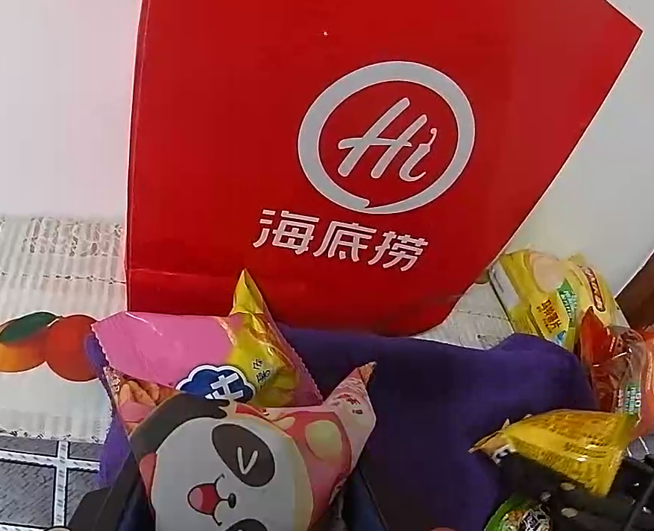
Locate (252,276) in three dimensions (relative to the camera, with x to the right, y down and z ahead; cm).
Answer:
(-4.2, 0.6, 25.7)

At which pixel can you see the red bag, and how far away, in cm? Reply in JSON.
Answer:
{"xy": [332, 101], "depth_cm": 18.5}

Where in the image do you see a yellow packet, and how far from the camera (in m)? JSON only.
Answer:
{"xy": [567, 444], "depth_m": 0.199}

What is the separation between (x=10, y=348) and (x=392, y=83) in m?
0.252

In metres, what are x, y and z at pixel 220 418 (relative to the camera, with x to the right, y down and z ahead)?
(-0.022, 0.031, 0.088)

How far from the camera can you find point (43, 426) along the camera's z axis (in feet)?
0.653

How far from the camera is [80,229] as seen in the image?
1.011 feet

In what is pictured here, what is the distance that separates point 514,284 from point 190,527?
1.287ft

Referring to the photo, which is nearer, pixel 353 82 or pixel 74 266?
pixel 353 82

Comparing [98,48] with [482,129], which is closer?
[482,129]

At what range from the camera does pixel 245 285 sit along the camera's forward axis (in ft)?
0.756

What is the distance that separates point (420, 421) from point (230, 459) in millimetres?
226

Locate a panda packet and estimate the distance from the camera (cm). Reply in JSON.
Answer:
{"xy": [236, 511], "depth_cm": 7.8}

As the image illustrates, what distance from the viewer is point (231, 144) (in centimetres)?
19.3

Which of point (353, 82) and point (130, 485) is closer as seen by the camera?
point (130, 485)

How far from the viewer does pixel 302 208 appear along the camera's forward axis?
22.8cm

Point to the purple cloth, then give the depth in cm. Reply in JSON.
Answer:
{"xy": [444, 414], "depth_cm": 29.4}

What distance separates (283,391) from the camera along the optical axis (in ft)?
0.684

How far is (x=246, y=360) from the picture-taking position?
0.191 m

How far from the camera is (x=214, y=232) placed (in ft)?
0.751

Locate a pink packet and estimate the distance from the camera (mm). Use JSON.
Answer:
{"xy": [183, 347], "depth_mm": 184}
